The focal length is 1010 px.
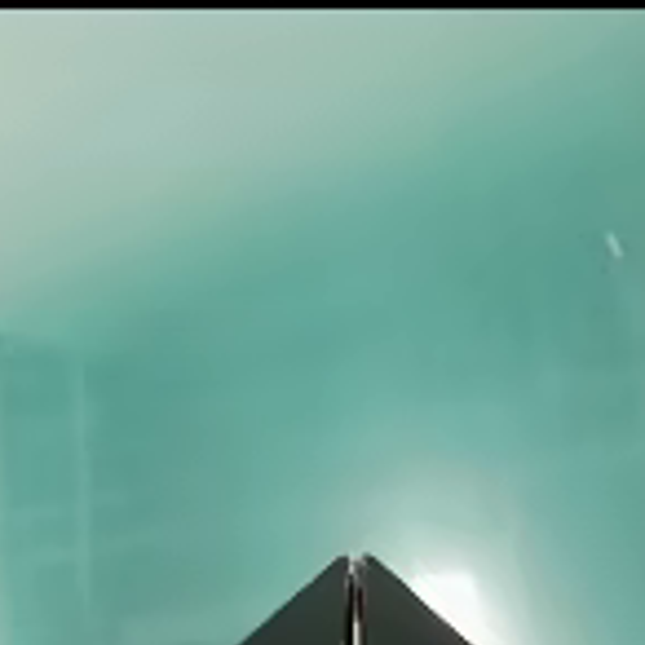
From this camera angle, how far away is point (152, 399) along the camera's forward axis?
50.3 centimetres

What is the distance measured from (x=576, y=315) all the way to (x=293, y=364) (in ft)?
0.427

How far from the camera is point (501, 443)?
0.415m

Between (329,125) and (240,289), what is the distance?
8.6 centimetres

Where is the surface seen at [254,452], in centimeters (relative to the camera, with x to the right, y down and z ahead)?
(-3.2, 6.1, 46.9)

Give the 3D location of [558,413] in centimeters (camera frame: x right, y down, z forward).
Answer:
(9.5, 3.6, 40.7)

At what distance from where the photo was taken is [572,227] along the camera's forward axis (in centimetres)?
42.2

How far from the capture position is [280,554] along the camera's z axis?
450mm

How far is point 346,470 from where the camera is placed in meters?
0.445

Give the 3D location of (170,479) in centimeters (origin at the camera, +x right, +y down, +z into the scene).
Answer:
(-7.4, 7.6, 48.8)

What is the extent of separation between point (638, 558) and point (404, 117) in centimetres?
21.7

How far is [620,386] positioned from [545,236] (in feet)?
0.231

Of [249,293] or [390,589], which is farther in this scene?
[249,293]

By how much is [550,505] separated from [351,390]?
0.339ft

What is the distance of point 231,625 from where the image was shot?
0.454 metres

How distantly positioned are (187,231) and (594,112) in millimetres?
200

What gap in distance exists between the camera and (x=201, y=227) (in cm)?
50.7

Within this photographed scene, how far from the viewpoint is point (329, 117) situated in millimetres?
483

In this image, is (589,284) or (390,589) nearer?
(390,589)

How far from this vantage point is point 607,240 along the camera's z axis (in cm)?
41.4

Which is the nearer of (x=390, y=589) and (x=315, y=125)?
(x=390, y=589)
